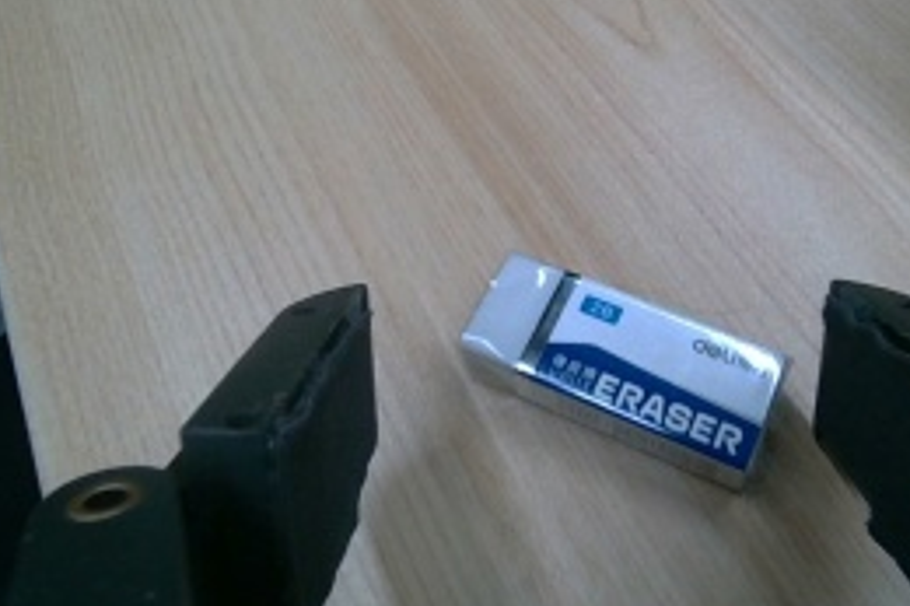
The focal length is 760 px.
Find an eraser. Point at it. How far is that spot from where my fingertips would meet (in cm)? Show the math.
Where the fingertips would meet: pixel (590, 324), depth ≈ 11.2 cm
Eraser: pixel (610, 359), depth ≈ 10.3 cm
Ahead = object depth - fingertip depth = 10.3 - 11.2 = -0.9 cm
Right of the fingertips ≈ 0.2 cm
Down from the fingertips ≈ 0.4 cm
Total distance = √(ahead² + right² + down²) = √((-0.9)² + 0.2² + 0.4²) = 1.0 cm
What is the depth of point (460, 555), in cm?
10.3
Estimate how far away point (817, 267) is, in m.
0.12
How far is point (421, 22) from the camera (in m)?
0.15
